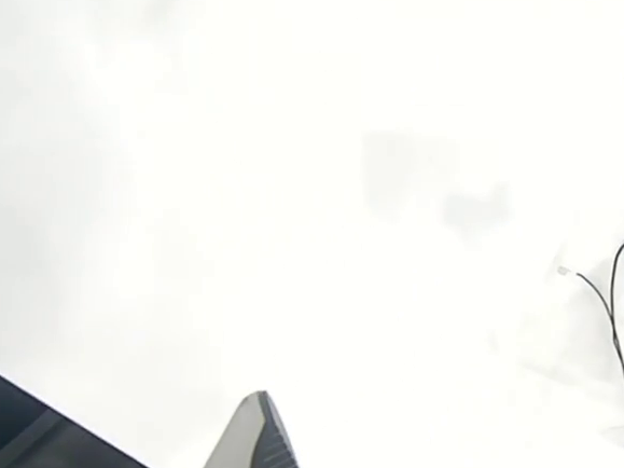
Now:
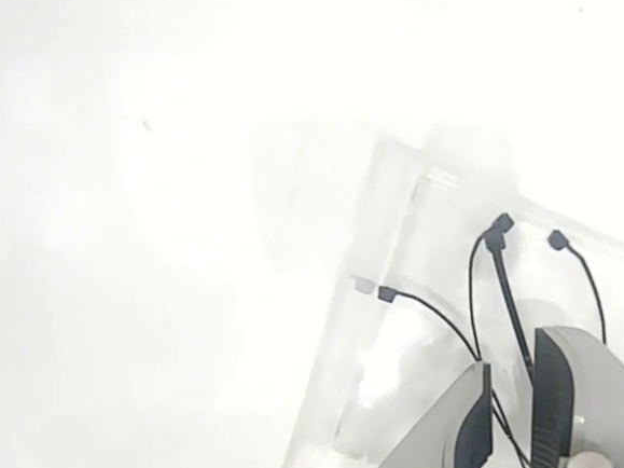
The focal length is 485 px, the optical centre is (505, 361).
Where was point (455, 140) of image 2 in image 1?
[616, 187]
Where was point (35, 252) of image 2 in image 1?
[368, 228]
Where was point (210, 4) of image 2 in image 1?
[497, 104]
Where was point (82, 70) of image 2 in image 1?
[421, 133]
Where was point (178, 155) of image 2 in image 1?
[460, 182]
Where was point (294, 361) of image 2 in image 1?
[498, 305]
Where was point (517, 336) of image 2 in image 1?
out of view
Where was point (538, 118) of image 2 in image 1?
out of view
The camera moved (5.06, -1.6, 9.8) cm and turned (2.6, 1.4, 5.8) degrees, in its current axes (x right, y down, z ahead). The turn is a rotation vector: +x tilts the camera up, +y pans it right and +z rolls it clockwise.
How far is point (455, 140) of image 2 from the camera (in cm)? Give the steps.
Same point in image 1: (616, 187)
Lens distortion: small
With the camera's turn undone = (616, 187) rotated by (-2.6, -1.4, -5.8) degrees = (585, 203)
Disparity in x = 585 − 455 = 130 px
Pixels from centre = 585 − 505 = 80 px
Depth = (focal length × move right − pixels from centre × move ahead) ÷ disparity = (485 × 5.06 − 80 × 9.8) ÷ 130 = (2454.1 − 784) ÷ 130 = 1670.1 ÷ 130 = 12.8 cm
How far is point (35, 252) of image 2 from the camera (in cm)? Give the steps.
Same point in image 1: (368, 228)
Lens distortion: small
With the camera's turn undone = (368, 228) rotated by (-2.6, -1.4, -5.8) degrees = (345, 265)
Disparity in x = 345 − 35 = 310 px
Pixels from centre = 345 − 505 = -160 px
Depth = (focal length × move right − pixels from centre × move ahead) ÷ disparity = (485 × 5.06 − (-160) × 9.8) ÷ 310 = (2454.1 − (-1568)) ÷ 310 = 4022.1 ÷ 310 = 13.0 cm
